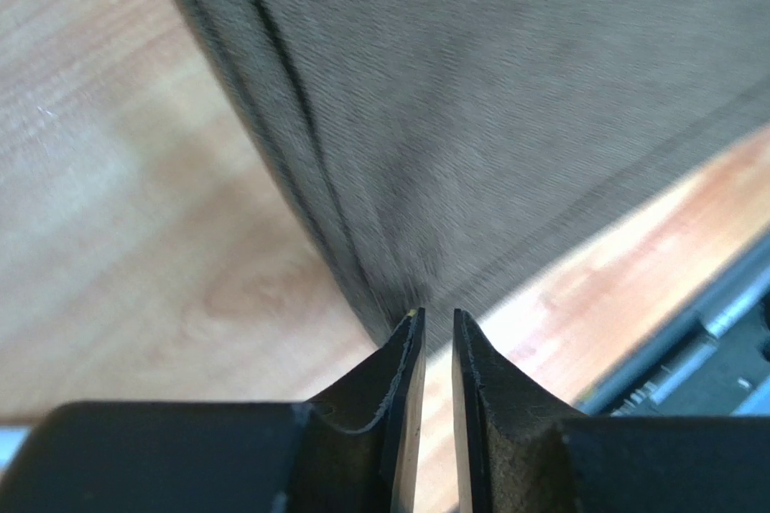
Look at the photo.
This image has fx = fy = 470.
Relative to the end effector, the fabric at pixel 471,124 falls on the right.
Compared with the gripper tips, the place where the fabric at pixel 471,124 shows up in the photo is higher.
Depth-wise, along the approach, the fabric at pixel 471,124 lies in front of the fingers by 5.4 centimeters.
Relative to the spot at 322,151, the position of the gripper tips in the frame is lower.
